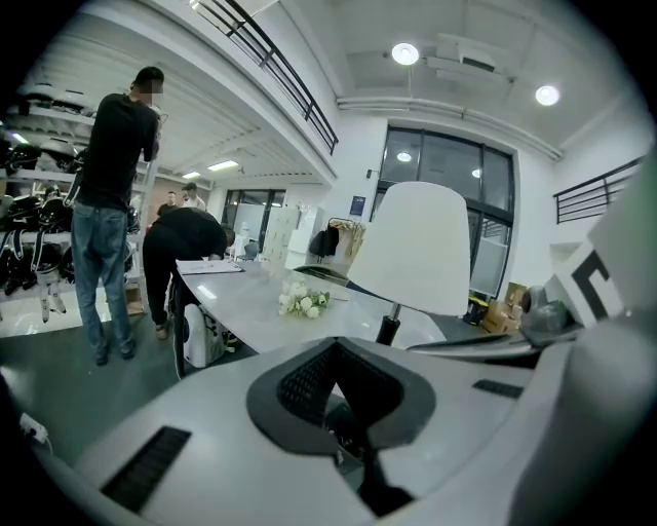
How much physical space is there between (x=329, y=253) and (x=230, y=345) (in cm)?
264.2

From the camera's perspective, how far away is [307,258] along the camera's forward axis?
3321mm

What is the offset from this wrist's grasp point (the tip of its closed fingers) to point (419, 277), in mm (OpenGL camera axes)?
(99, 34, -62)

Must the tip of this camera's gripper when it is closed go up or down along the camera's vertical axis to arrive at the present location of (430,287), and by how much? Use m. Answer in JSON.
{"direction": "up", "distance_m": 0.024}

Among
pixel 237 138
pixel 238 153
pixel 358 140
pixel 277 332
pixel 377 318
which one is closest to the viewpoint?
pixel 277 332

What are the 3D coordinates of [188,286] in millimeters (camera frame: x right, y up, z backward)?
(-514, -87, -446)

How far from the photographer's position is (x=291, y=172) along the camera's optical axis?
3.629 meters

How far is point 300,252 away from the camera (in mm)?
3331

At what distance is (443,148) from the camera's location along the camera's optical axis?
2.811 metres

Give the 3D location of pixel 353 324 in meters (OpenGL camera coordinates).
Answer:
(0.076, -0.204, -0.488)

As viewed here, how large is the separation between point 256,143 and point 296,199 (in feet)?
5.571

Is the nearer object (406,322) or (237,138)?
(406,322)

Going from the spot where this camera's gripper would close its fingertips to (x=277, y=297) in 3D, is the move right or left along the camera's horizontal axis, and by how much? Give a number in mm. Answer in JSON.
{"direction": "left", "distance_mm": 209}

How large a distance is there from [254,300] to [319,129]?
364.8cm

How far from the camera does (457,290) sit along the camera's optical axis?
16.5 cm

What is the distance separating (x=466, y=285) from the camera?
174mm

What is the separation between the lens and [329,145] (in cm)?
317.2

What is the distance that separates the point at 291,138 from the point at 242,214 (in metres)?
3.467

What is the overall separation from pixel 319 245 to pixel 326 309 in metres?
2.782

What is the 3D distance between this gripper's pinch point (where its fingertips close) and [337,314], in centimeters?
44.3

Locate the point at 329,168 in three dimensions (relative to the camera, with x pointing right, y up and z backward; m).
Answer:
(-0.031, 2.062, -3.148)

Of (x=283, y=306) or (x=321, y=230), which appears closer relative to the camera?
(x=283, y=306)

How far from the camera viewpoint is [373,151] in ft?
10.385

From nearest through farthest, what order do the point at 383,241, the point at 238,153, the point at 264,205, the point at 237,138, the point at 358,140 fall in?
the point at 383,241 < the point at 237,138 < the point at 238,153 < the point at 358,140 < the point at 264,205

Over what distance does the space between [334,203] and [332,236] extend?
82.2 cm

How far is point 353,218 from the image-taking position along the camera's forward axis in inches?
132.69

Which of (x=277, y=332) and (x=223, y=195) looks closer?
(x=277, y=332)
